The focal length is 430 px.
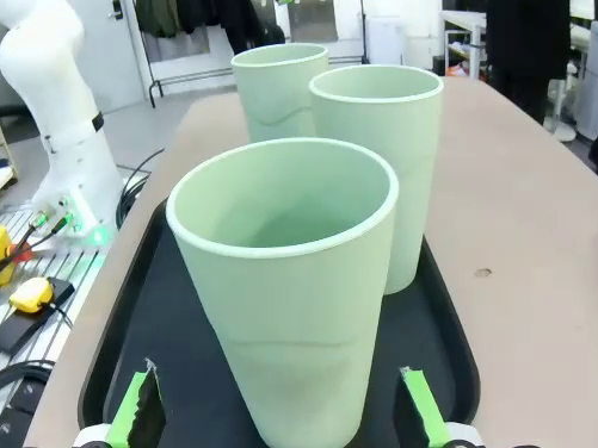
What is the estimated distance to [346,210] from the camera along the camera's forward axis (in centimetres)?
19.9

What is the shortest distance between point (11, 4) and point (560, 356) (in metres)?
0.802

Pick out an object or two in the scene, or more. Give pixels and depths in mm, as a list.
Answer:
- black tray (444, 354): 273 mm

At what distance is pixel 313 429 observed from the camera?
198 millimetres

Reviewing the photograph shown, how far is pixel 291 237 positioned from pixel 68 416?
0.676 feet

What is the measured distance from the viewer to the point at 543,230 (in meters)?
0.383

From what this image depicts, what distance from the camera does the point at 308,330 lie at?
0.147 m

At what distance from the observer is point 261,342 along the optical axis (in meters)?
0.153

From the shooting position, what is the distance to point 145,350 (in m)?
0.300

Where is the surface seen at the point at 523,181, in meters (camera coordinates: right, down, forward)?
(0.263, -0.053, 0.461)

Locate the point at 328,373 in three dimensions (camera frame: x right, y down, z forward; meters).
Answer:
(0.013, 0.061, 0.169)

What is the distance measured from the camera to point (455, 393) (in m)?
0.245

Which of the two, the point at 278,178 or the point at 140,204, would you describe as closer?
the point at 278,178

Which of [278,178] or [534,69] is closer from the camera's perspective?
[278,178]

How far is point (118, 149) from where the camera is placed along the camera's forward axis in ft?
9.971

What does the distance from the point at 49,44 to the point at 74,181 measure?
0.240 meters

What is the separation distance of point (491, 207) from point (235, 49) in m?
3.659

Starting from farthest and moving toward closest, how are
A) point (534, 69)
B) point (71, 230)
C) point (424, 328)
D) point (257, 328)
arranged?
point (534, 69) > point (71, 230) > point (424, 328) > point (257, 328)
